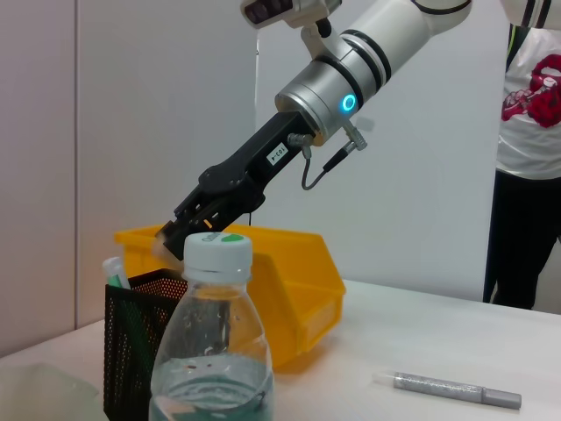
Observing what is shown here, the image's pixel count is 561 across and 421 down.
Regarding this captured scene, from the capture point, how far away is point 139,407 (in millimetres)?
407

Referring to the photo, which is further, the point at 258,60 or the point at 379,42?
the point at 258,60

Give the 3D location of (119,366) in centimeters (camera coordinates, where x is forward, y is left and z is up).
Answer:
(40.6, 11.7, -11.6)

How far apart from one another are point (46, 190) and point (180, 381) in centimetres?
39.1

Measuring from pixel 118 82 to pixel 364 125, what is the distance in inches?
15.80

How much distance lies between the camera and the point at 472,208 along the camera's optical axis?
0.82 m

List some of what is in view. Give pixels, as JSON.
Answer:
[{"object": "small tan eraser", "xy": [160, 245]}]

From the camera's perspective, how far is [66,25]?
555 mm

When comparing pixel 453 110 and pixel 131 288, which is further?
pixel 453 110

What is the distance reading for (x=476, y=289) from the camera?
0.84 metres

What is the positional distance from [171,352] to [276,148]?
0.23 meters

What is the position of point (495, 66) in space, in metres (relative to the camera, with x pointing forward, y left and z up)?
(0.785, -0.322, 0.214)

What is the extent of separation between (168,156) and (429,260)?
43.9 cm

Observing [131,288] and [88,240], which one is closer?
[131,288]

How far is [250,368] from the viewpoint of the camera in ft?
0.78

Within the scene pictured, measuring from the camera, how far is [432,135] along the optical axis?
0.83 m

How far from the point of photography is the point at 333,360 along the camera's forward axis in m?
0.56

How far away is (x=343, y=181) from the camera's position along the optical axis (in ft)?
2.91
